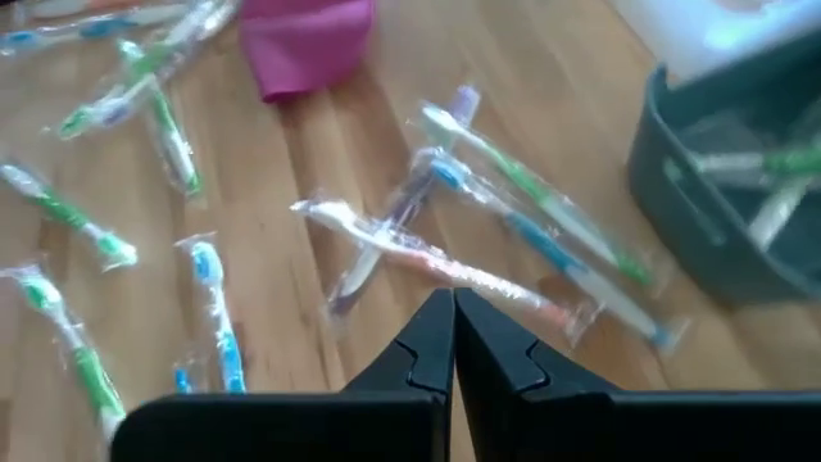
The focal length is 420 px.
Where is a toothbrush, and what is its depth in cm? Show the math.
Position in the image: (545, 196)
Opposite edges: (422, 111), (651, 275)
Size in the image = sqrt((651 - 422)^2 + (275 - 111)^2) = 282 px
True size ≈ 18.4 cm
Distance from the camera = focal length * true size / size in the image = 420 * 18.4 / 282 = 27.4 cm
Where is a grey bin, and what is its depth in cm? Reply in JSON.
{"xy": [699, 216], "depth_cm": 20.8}
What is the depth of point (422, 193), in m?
0.29
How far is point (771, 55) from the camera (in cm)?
25.1
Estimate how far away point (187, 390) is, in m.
0.26
